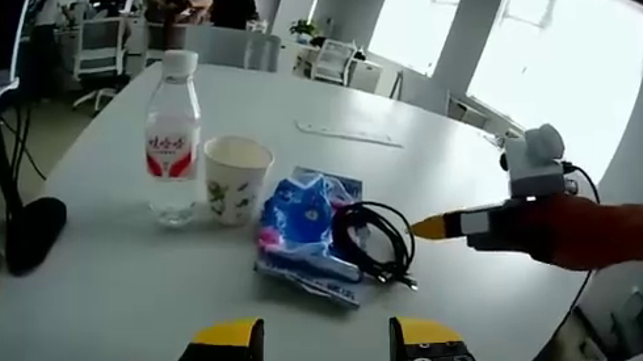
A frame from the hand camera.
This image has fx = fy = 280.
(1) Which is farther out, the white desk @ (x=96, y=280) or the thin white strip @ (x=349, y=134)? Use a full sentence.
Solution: Of the white desk @ (x=96, y=280) and the thin white strip @ (x=349, y=134), the more distant from the viewpoint is the thin white strip.
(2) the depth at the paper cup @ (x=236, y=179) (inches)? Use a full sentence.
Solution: The picture puts the paper cup @ (x=236, y=179) at a depth of 9.8 inches.
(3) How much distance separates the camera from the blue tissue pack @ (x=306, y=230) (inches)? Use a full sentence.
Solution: The picture puts the blue tissue pack @ (x=306, y=230) at a depth of 11.7 inches.
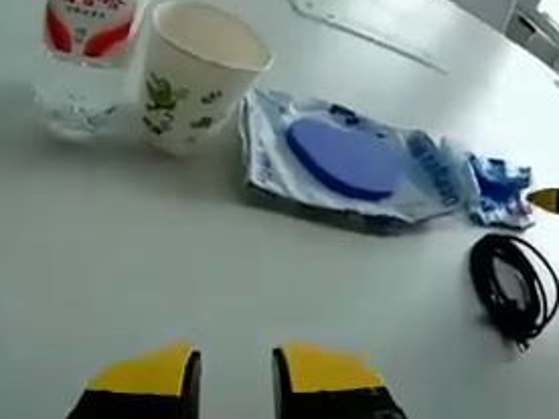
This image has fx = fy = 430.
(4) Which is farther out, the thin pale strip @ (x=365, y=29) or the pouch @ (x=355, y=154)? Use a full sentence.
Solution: Of the thin pale strip @ (x=365, y=29) and the pouch @ (x=355, y=154), the more distant from the viewpoint is the thin pale strip.
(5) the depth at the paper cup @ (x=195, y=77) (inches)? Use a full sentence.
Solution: The picture puts the paper cup @ (x=195, y=77) at a depth of 8.8 inches.
